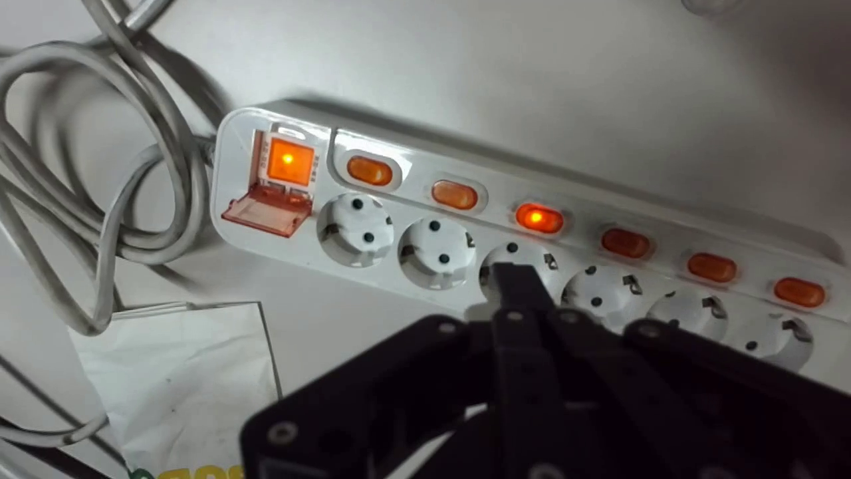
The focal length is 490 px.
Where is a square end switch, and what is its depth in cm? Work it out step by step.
Position in the image: (290, 161)
Opposite edges: (268, 157), (311, 167)
Size in pixels = √((311 - 268)² + (167 - 157)²) = 44 px
True size ≈ 2.2 cm
Depth = focal length · true size / size in pixels = 490 · 2.2 / 44 = 24.5 cm
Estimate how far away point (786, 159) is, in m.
0.244
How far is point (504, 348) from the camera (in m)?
0.107
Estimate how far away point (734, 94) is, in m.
0.236
